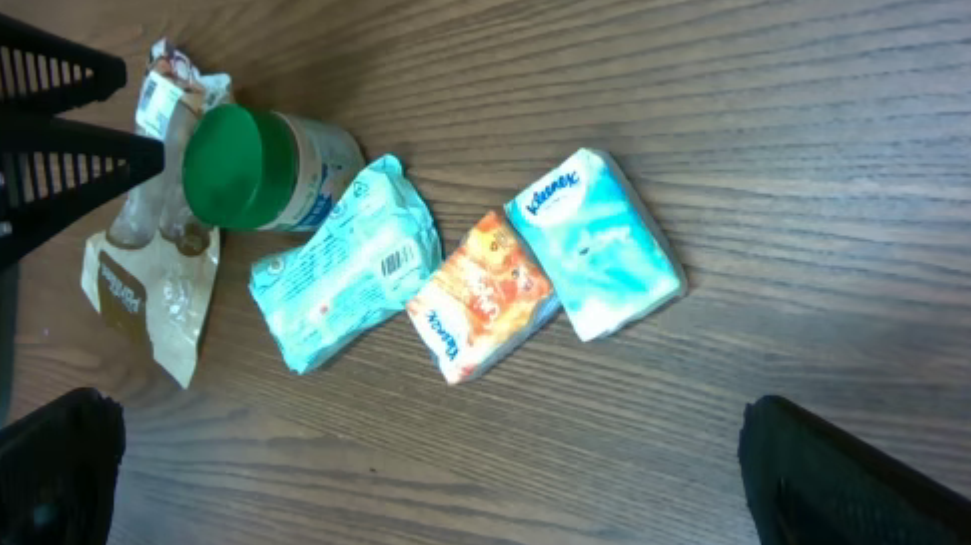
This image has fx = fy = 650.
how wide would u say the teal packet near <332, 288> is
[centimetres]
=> 6.2 centimetres
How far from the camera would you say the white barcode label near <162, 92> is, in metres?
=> 0.463 metres
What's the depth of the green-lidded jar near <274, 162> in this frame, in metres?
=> 0.328 metres
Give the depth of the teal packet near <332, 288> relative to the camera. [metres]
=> 0.366 metres
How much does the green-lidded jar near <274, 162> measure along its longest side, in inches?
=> 3.5 inches
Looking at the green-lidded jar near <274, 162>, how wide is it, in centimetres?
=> 6.1 centimetres
